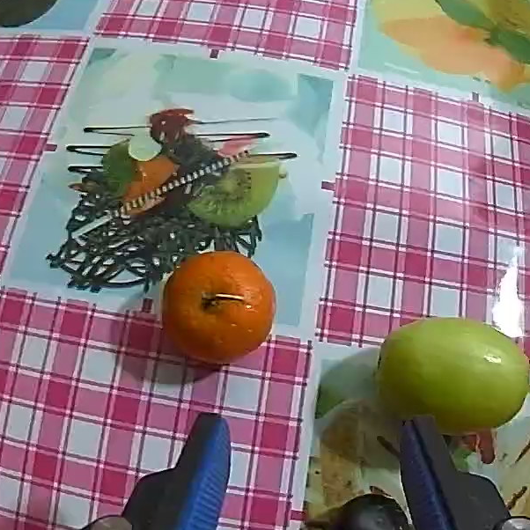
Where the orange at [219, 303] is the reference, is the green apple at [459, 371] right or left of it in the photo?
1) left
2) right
2
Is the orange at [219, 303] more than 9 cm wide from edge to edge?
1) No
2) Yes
1
